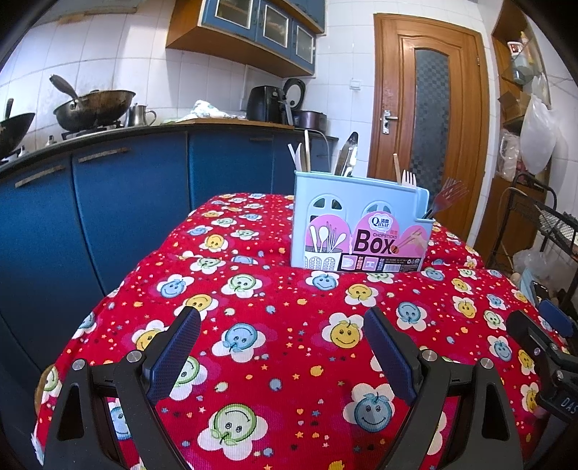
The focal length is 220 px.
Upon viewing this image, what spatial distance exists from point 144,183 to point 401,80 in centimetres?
164.0

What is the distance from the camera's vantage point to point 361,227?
0.244m

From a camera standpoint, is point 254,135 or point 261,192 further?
point 261,192

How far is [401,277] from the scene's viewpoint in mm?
249

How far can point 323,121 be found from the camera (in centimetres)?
145.1

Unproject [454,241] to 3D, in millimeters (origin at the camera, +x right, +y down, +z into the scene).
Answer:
(333, 9, 362)

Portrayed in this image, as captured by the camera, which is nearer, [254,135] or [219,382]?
[219,382]

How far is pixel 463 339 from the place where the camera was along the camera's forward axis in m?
0.149

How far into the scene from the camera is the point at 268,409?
4.20 inches

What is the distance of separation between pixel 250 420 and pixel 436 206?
295 mm

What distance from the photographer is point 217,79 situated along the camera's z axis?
43.64 inches

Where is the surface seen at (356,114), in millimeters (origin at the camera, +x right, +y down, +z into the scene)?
(499, -893, 1433)

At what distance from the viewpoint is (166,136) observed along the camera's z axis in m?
0.552

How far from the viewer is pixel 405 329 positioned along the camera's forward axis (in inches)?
6.74

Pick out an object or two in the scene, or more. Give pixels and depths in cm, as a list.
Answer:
- red-clothed tabletop [289,362]: 14.3 cm
- blue utensil box [358,224]: 24.3 cm
- pink label [365,245]: 25.2 cm

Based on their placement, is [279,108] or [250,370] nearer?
[250,370]

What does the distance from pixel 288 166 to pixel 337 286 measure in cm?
101.9

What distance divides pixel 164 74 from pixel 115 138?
750mm
